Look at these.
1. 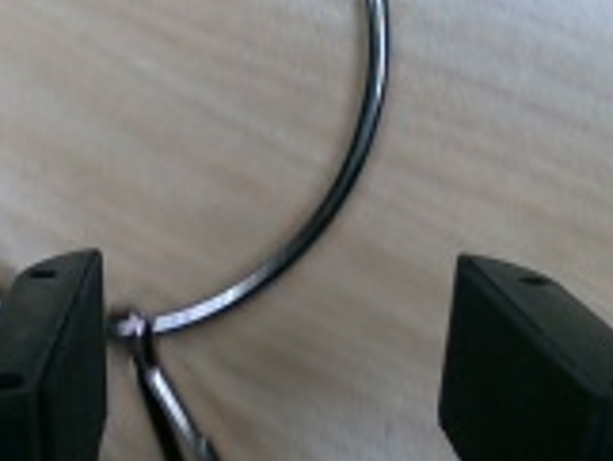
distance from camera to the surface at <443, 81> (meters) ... 0.129
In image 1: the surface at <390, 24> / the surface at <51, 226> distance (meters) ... 0.059
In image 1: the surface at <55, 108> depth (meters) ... 0.121
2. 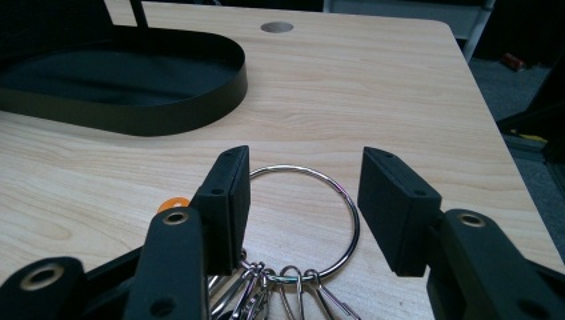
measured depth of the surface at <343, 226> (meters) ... 0.175
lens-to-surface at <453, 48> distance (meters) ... 0.367
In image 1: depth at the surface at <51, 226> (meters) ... 0.122
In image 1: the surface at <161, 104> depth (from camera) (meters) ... 0.123
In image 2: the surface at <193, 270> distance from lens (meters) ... 0.053
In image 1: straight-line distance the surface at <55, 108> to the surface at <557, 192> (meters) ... 0.078
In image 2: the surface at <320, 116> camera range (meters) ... 0.260
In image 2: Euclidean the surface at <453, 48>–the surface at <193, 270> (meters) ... 0.425
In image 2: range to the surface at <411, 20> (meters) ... 0.449
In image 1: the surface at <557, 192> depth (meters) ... 0.134
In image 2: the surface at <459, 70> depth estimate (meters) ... 0.325
